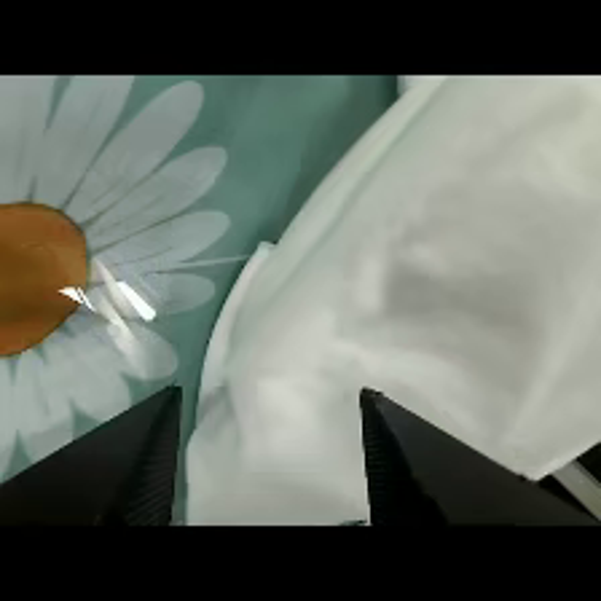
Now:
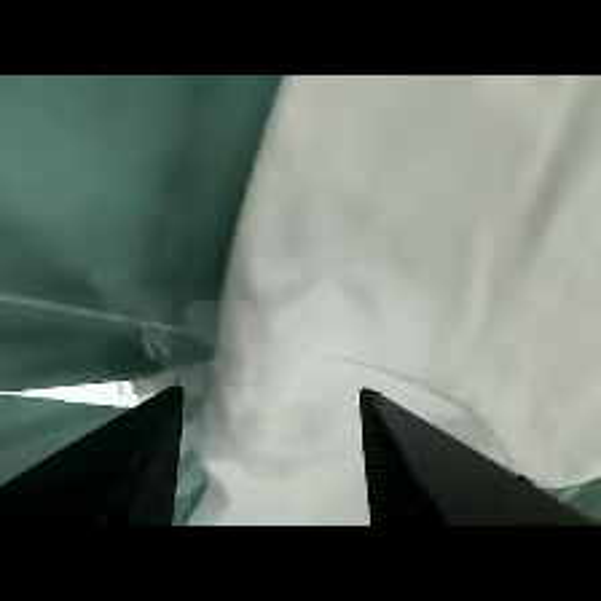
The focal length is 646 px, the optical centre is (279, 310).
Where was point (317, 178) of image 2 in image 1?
out of view
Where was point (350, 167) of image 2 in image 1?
out of view
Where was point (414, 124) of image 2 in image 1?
out of view
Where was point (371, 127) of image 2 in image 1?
out of view
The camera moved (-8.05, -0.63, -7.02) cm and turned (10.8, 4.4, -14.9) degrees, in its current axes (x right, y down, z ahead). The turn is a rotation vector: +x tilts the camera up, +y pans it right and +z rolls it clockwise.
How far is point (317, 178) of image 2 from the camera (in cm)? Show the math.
In image 1: out of view, so can't triangulate
Estimated depth: about 18.4 cm
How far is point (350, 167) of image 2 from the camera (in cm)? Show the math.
In image 1: out of view, so can't triangulate
Estimated depth: about 19.0 cm
